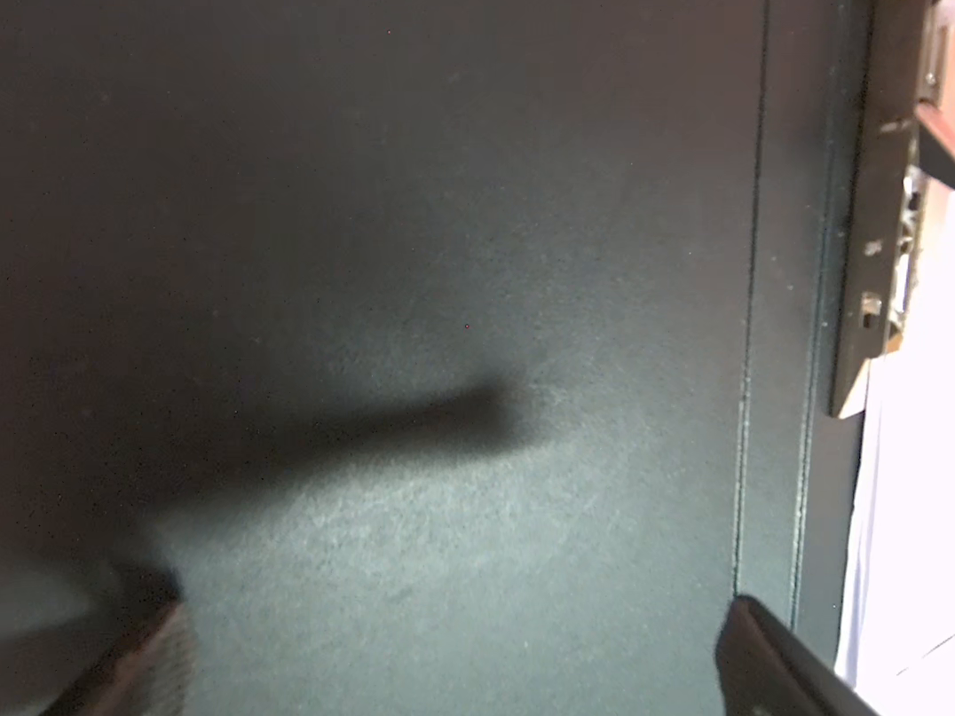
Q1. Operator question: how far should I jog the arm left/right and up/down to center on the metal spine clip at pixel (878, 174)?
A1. right: 9.6 centimeters, then up: 5.3 centimeters

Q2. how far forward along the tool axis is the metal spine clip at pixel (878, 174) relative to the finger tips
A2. 6.4 centimeters

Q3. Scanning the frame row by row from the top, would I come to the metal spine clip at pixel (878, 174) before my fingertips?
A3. yes

